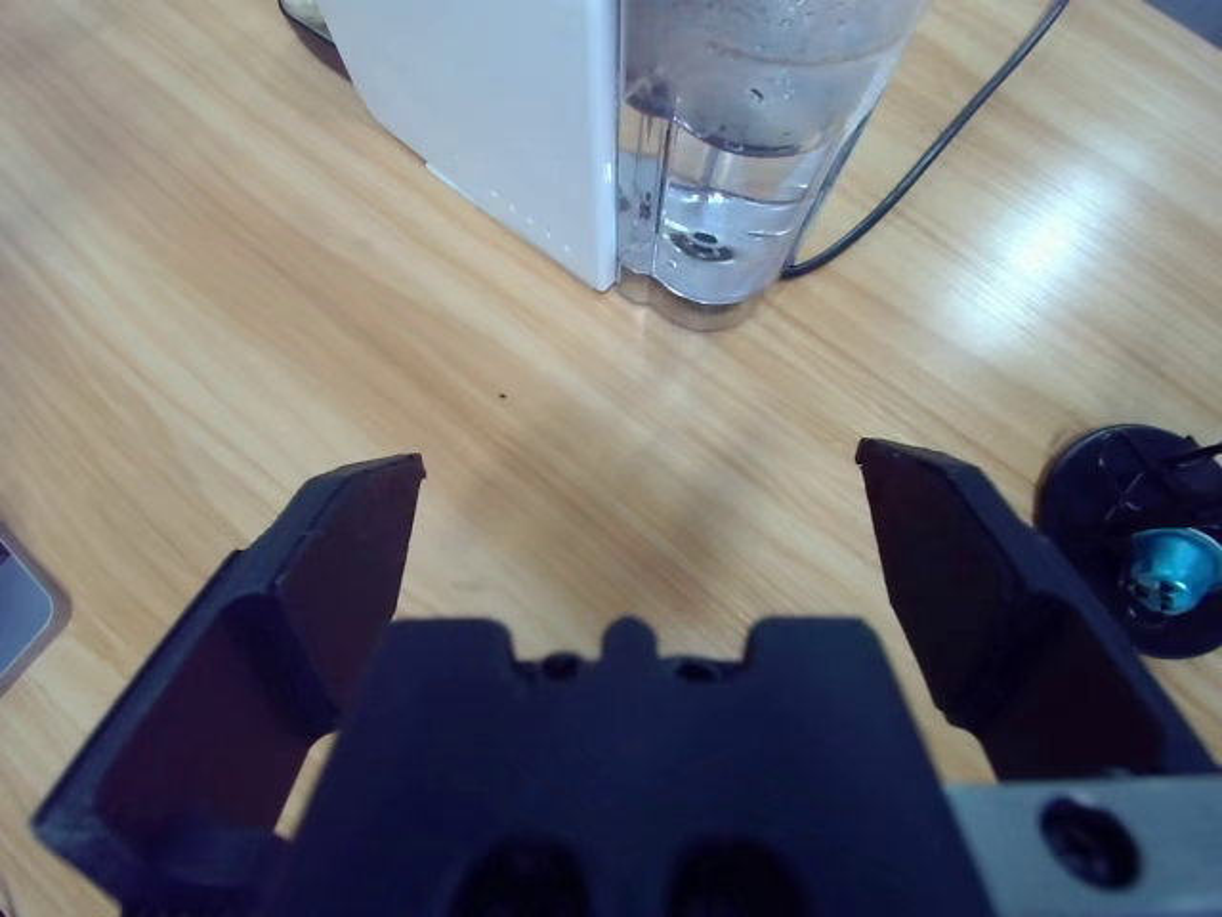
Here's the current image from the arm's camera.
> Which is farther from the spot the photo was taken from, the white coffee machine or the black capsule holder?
My answer is the black capsule holder.
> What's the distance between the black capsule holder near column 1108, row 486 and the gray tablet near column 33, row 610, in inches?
Approximately 19.1 inches.
